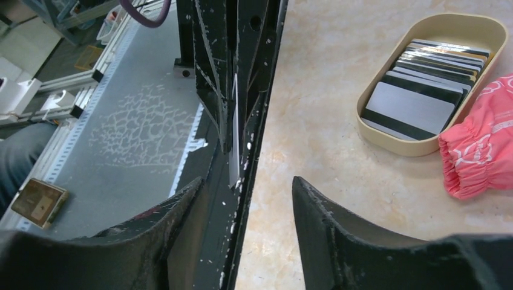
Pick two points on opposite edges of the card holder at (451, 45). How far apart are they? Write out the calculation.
Actual size ≈ 19.5 cm
Edges: (383, 147), (477, 15)
Size in the image = √((477 - 383)² + (147 - 15)²) = 162 px
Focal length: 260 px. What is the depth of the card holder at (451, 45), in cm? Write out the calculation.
Distance from the camera = focal length · actual size / size in the image = 260 · 19.5 / 162 = 31.3 cm
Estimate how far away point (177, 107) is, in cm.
52.0
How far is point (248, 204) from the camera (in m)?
0.361
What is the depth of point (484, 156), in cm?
22.3
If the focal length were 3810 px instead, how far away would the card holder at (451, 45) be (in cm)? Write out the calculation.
Distance from the camera = focal length · actual size / size in the image = 3810 · 19.5 / 162 = 458.6 cm
